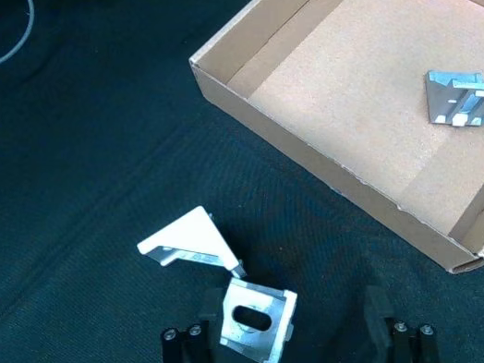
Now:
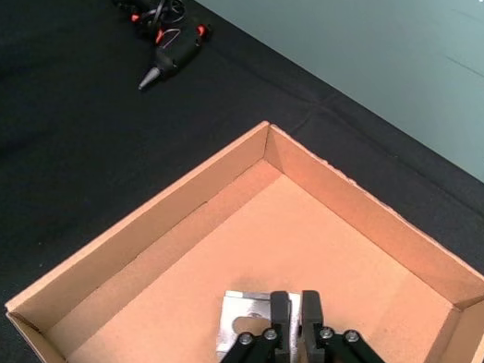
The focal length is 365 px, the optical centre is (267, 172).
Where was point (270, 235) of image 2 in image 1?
[383, 12]
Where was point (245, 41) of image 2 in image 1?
out of view
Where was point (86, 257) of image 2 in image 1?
[239, 23]
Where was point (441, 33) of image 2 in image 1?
out of view
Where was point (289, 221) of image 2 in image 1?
out of view
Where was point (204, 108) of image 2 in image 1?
out of view
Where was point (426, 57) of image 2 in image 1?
out of view
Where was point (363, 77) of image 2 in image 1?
out of view
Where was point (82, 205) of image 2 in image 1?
[210, 9]
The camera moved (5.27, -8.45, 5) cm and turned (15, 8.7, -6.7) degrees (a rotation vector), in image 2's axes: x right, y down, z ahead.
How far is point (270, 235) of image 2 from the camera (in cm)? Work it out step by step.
In image 1: (383, 12)
Lens distortion: small
Without the rotation = (383, 12) rotated by (-15, -8.7, 6.7) degrees = (329, 130)
Disparity in y = 130 − 235 = -105 px
Pixels from centre = 130 − 172 = -42 px
Depth = (focal length × move down − pixels from centre × move ahead) / disparity = (365 × (-8.45) − (-42) × 5) / (-105) = (-3084.25 − (-210)) / (-105) = -2874.25 / (-105) = 27.4 cm
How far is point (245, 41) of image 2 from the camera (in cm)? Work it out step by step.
In image 1: out of view, so can't triangulate
Estimated depth ≈ 41.7 cm
